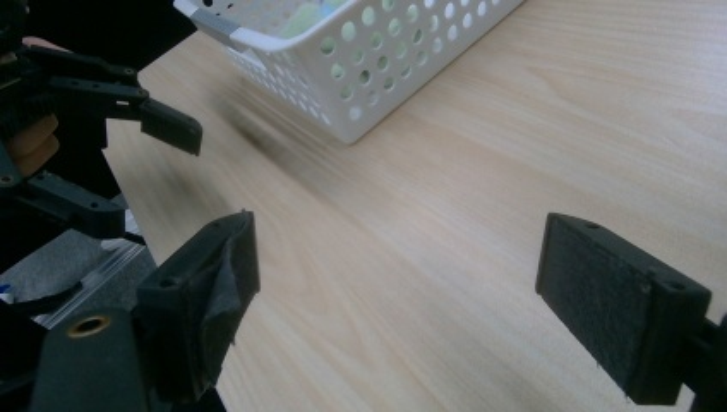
1. which one is more distant pixel <674, 157> or pixel <93, 112>
pixel <93, 112>
2. In this image, which is closer: pixel <216, 60> or pixel <400, 258>?
pixel <400, 258>
3. Let me know how far beyond pixel <688, 182> pixel <547, 143> sits along the viewing direction. Roughly is fine.
~4 cm
4. Need depth of pixel <472, 60> from the camera. Roughly is fine.
~26 cm
5. Find the real distance, not the image one, between pixel <472, 60> and pixel <216, 60>. Roughly is fine.
~29 cm
